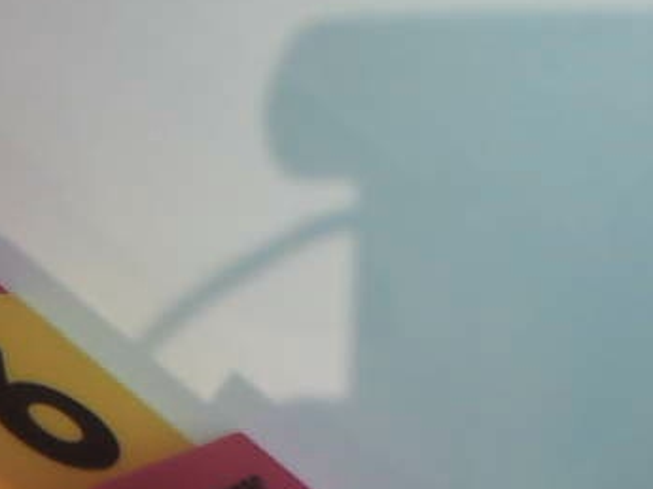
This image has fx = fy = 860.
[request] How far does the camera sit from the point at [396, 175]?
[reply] Looks like 6 inches.
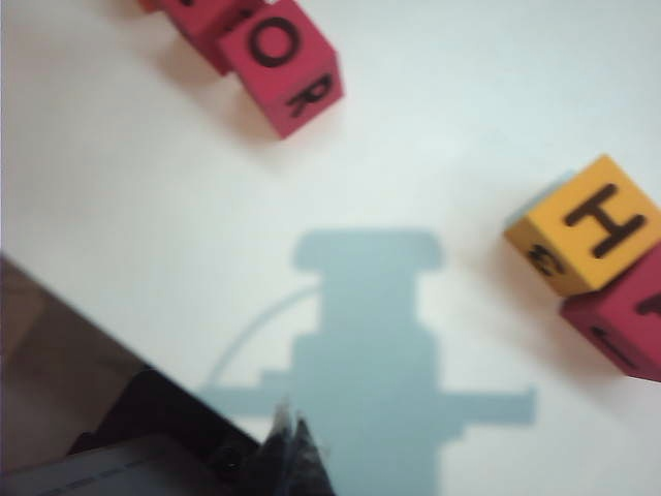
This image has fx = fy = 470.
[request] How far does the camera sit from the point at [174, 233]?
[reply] Looks like 12 inches.
